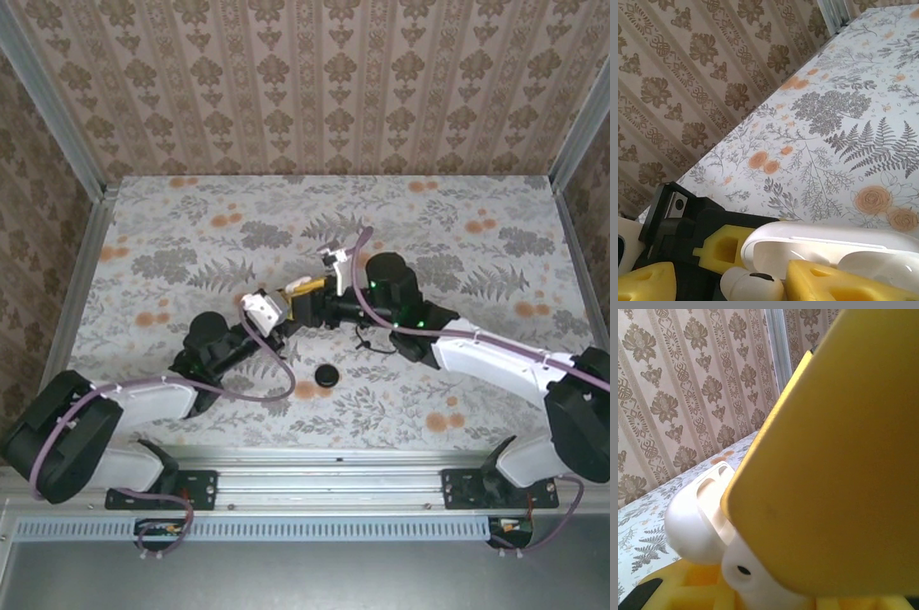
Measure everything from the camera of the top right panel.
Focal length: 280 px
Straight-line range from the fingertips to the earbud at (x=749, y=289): 0.009 m.
